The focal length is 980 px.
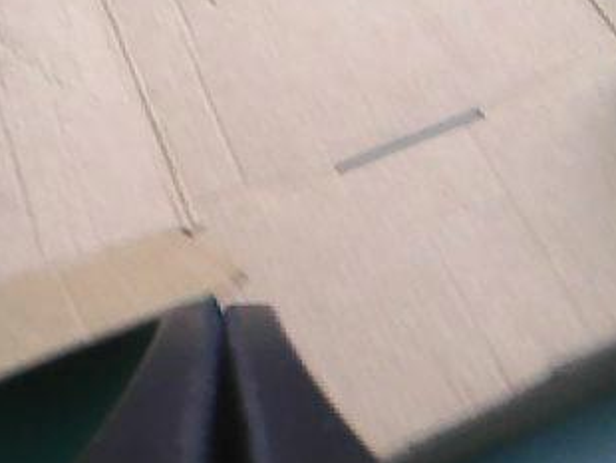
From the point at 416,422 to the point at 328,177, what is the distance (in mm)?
91

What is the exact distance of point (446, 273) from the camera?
1.148ft

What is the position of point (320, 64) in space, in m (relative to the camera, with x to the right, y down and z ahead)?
(0.005, -0.066, 0.384)

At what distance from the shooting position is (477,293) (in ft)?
1.14

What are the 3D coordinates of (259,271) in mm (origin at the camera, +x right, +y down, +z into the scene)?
(-17, 14, 352)

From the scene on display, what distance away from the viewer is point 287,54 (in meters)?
0.39

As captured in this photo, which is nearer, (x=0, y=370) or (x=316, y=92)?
(x=0, y=370)

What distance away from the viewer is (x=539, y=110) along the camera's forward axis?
37.3 cm

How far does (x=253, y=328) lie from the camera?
0.359 ft

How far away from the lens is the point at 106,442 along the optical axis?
87mm

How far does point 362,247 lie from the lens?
35.4cm

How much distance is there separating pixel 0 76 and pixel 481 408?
22.0cm

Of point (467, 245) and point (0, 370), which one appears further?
point (467, 245)

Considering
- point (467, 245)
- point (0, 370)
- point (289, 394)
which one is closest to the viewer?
point (289, 394)

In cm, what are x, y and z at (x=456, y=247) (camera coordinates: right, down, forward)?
(5.1, 0.5, 35.4)

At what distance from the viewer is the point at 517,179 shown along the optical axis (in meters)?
0.36

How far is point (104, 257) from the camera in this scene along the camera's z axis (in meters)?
0.34

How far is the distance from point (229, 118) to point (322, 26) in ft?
0.18

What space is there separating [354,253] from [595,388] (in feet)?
0.29

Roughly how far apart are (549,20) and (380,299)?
5.19 inches

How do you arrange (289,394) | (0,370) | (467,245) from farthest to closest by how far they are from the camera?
(467,245), (0,370), (289,394)

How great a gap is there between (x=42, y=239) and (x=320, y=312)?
103 millimetres

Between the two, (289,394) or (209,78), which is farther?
(209,78)
